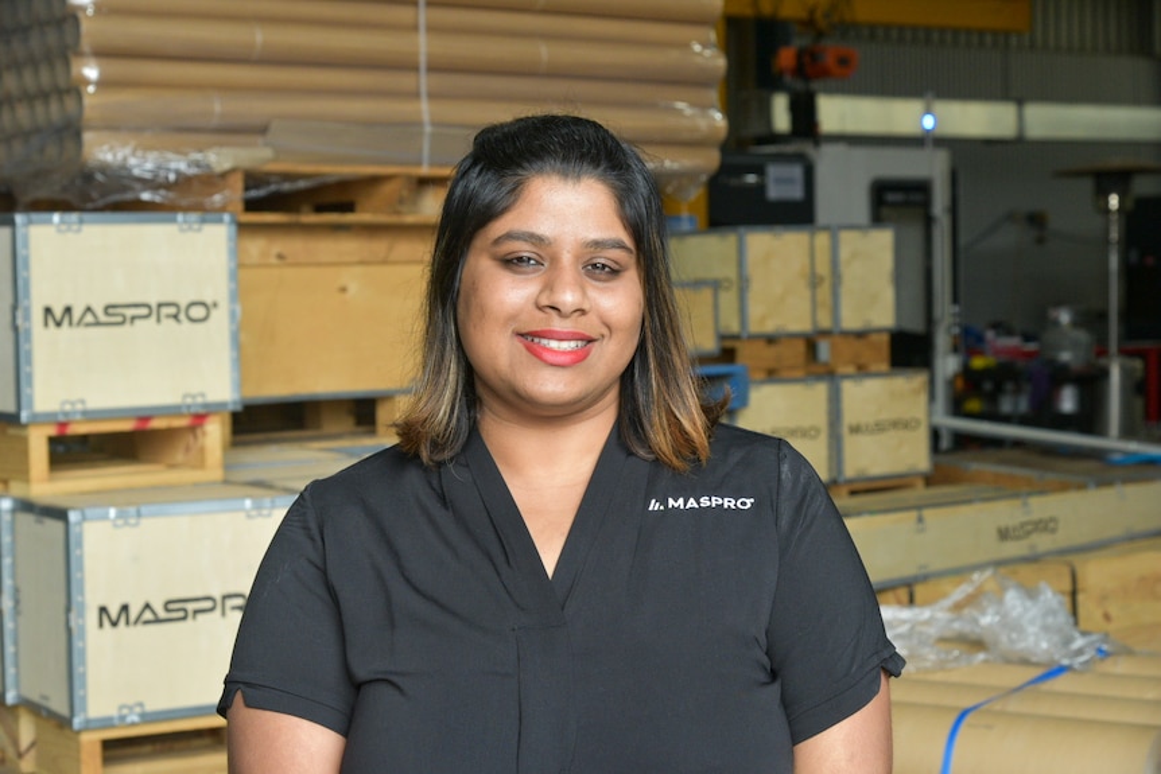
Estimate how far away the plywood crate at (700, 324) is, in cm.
655.5
